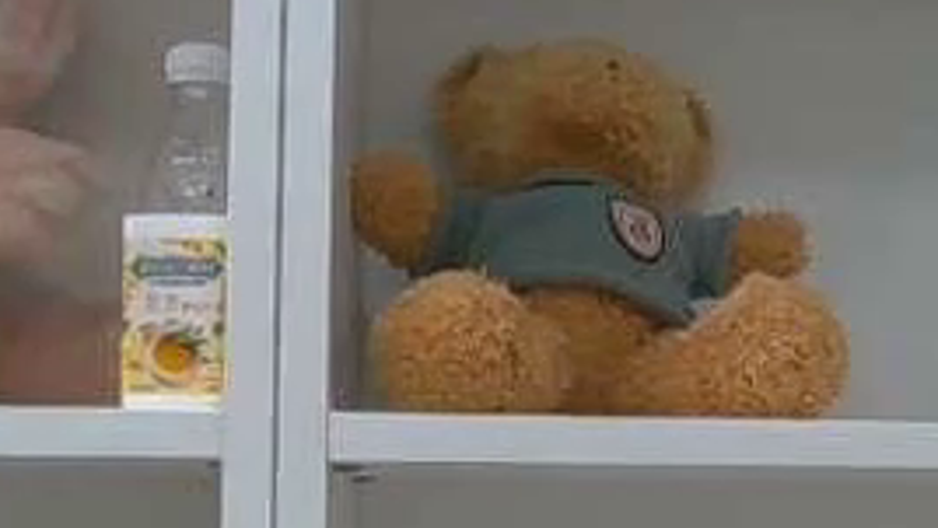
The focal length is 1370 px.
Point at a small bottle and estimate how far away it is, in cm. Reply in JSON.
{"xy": [173, 236], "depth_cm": 53.5}
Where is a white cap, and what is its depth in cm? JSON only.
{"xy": [194, 61], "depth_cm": 62.8}
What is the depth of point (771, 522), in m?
0.774
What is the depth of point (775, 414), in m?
0.569
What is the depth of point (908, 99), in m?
0.796
